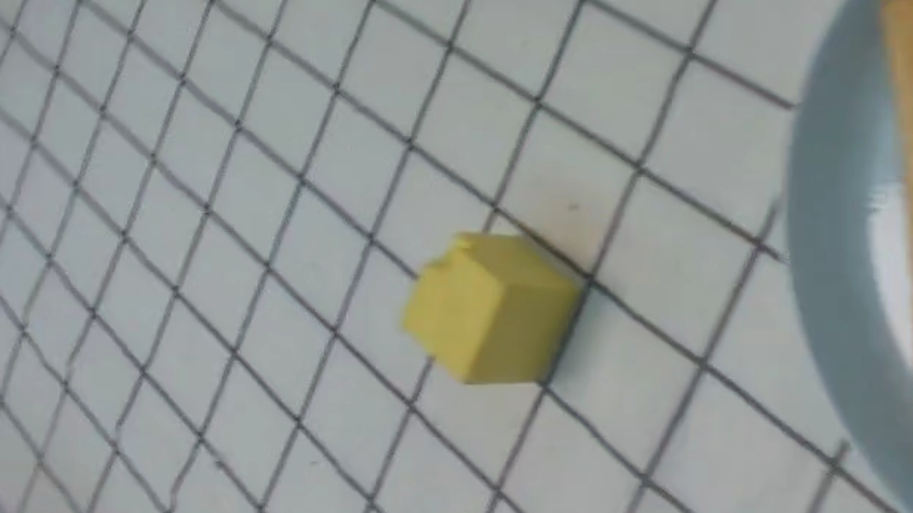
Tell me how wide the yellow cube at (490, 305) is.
5.0cm.
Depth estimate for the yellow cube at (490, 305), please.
40.5cm.
